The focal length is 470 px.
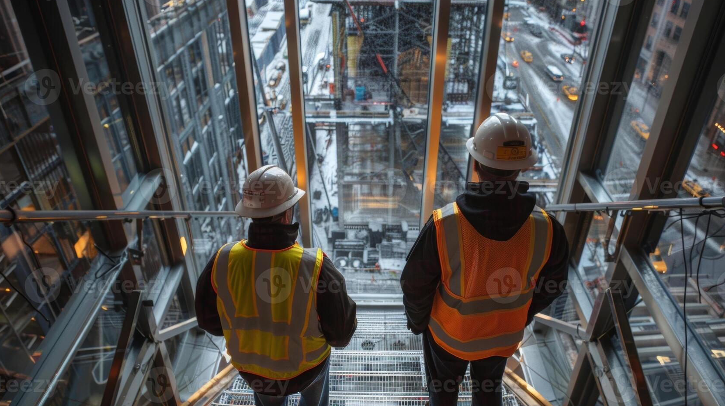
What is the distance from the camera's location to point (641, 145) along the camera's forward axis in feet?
9.56

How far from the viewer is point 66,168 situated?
252cm

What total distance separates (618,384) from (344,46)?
10.1ft

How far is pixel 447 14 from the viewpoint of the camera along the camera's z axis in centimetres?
348

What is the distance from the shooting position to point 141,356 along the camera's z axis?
2.83 m

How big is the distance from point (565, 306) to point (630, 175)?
4.40ft

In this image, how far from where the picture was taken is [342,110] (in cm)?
416

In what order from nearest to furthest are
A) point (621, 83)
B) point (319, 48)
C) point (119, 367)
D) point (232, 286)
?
point (232, 286), point (119, 367), point (621, 83), point (319, 48)

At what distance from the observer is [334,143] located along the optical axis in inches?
171

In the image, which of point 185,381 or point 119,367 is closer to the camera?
point 119,367

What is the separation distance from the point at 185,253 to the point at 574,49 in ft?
11.4

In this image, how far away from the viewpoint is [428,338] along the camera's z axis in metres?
2.49

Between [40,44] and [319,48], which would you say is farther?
[319,48]

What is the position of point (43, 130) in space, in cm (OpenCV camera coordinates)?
(-158, -36, 232)

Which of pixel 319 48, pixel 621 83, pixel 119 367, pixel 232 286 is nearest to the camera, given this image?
pixel 232 286

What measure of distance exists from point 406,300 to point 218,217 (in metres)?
2.81

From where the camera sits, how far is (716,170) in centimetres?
219

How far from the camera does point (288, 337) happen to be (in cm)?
212

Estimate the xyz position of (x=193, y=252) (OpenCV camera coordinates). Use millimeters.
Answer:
(-1436, 419, 3991)

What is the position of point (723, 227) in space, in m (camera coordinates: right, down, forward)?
(1.63, 0.11, 2.11)

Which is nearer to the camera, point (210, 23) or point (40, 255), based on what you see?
point (40, 255)

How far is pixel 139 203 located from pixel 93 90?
2.61ft

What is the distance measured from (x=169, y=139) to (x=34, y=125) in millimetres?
1289
